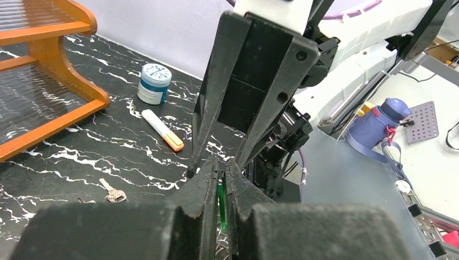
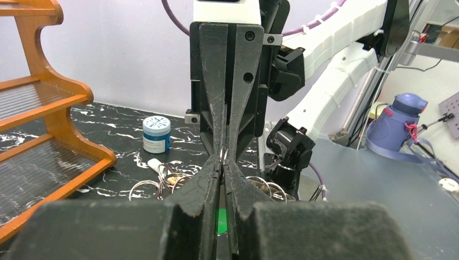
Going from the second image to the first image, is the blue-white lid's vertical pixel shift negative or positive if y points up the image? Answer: positive
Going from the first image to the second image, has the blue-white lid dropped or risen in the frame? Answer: dropped
